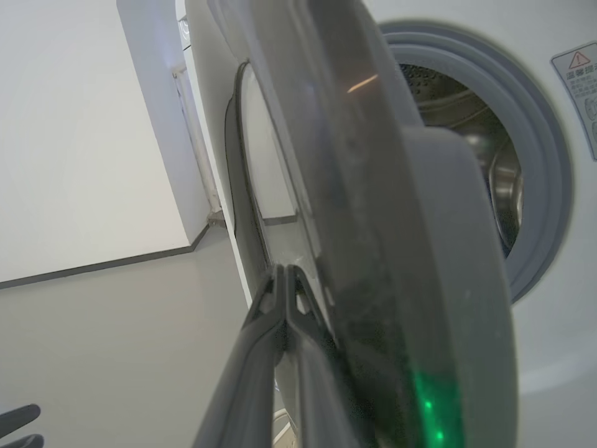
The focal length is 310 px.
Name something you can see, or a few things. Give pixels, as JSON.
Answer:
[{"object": "steel drum", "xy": [474, 125]}]

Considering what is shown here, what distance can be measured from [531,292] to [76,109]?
1580mm

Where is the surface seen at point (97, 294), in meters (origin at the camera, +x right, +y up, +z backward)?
(-0.849, -0.300, -1.216)

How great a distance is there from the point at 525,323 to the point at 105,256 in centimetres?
164.4

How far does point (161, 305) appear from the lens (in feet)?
3.434

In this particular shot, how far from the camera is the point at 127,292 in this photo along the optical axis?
1185 mm

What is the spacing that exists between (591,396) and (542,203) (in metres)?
0.159

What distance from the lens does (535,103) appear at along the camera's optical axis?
21.3 centimetres

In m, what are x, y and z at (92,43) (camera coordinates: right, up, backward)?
(-0.829, 0.731, -1.131)

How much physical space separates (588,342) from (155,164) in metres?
1.455

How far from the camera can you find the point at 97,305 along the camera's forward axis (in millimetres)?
1120

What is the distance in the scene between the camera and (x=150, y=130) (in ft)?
4.231

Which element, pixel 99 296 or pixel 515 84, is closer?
pixel 515 84

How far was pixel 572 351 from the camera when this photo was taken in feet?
0.826

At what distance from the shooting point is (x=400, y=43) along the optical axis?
231 millimetres

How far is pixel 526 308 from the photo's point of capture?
0.271 meters

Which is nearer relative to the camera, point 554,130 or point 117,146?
point 554,130
